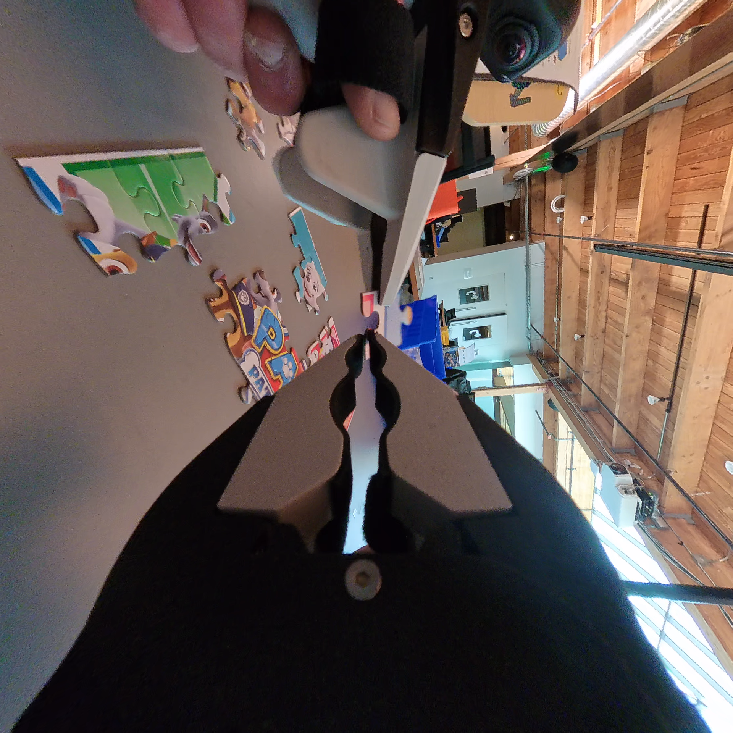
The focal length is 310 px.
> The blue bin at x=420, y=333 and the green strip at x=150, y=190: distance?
As the crow flies, the blue bin at x=420, y=333 to the green strip at x=150, y=190 is 403 millimetres.
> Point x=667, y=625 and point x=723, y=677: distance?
As the crow flies, point x=667, y=625 to point x=723, y=677 is 697 millimetres.
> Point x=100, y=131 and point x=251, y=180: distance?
As the crow flies, point x=100, y=131 to point x=251, y=180 is 107 millimetres.
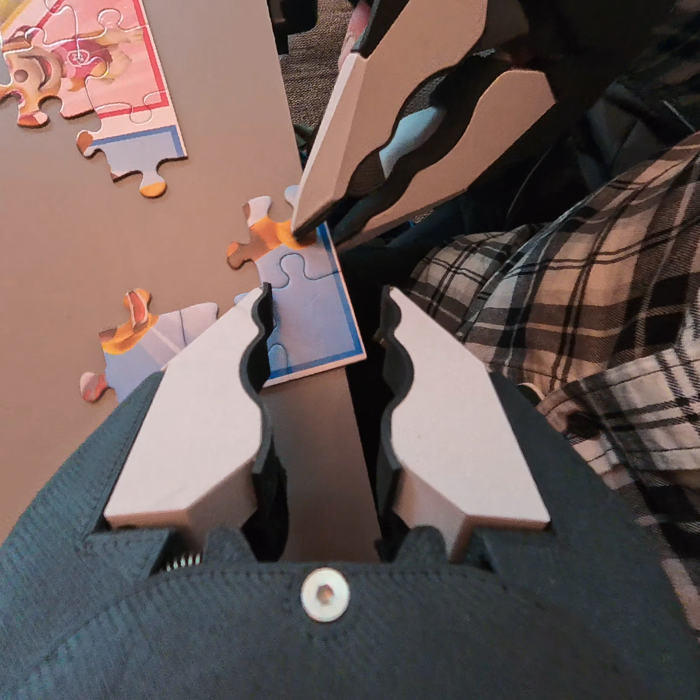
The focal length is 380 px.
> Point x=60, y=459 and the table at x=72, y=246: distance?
As the crow flies, point x=60, y=459 to the table at x=72, y=246 is 84 millimetres.
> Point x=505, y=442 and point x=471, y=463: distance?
As the crow flies, point x=505, y=442 to point x=471, y=463 is 10 millimetres.
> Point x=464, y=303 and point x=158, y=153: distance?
As the crow flies, point x=464, y=303 to point x=158, y=153 is 220 millimetres.
